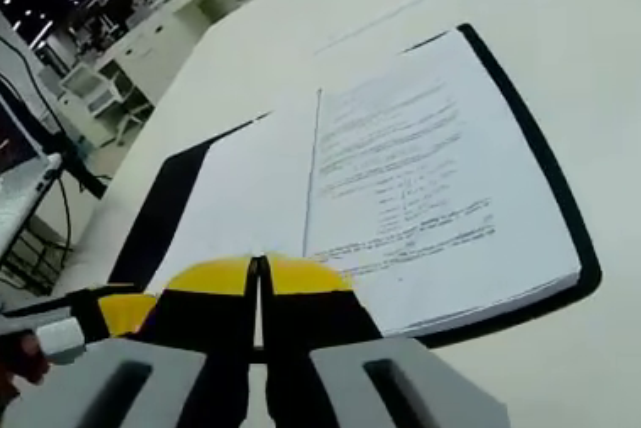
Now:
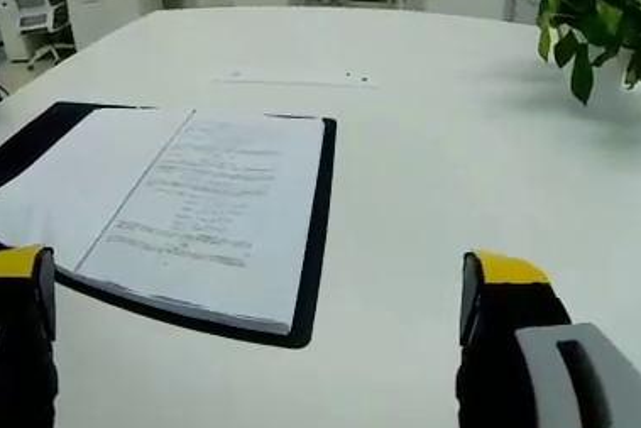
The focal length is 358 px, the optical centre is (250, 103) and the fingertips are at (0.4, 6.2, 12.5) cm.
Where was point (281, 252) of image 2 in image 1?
[523, 190]
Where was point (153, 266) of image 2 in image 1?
[388, 289]
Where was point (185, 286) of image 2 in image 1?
[438, 294]
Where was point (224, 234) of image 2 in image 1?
[448, 206]
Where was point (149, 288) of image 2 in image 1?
[399, 320]
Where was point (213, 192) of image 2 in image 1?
[403, 164]
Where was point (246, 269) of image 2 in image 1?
[498, 234]
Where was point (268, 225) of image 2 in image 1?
[490, 168]
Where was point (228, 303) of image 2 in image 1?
[501, 289]
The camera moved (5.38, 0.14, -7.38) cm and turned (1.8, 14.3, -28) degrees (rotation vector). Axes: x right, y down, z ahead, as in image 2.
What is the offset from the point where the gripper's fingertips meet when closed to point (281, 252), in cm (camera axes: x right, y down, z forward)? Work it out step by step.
Match in image 1: (523, 190)
Lens distortion: too large to triangulate
Depth by eye ≈ 27.4 cm
Right of the camera ≈ 2.5 cm
Down from the camera ≈ 12.2 cm
Offset = (right, down, depth) − fingertips = (2.5, 12.2, 27.4) − (0.4, 6.2, 12.5) = (2.1, 6.0, 14.9) cm
Would closing now pinch that exact spot? no
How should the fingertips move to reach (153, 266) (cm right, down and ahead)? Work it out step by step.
Match in image 1: (388, 289)
Lens distortion: too large to triangulate
Depth by eye ≈ 26.4 cm
Right of the camera ≈ -8.0 cm
Down from the camera ≈ 13.4 cm
Offset = (right, down, depth) − fingertips = (-8.0, 13.4, 26.4) − (0.4, 6.2, 12.5) = (-8.4, 7.2, 13.9) cm
Would closing now pinch that exact spot? no
